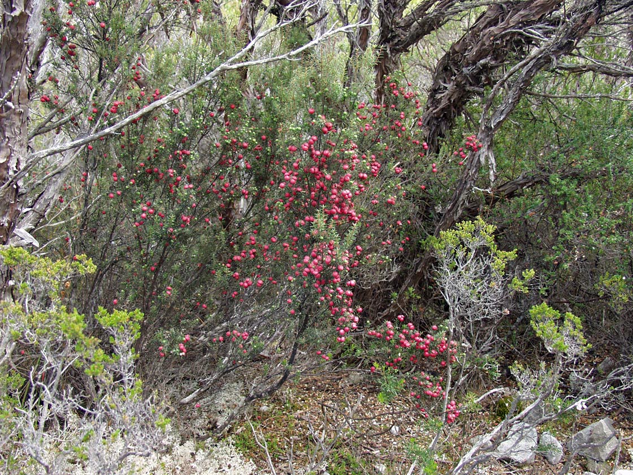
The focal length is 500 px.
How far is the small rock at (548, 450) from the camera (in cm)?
351.4
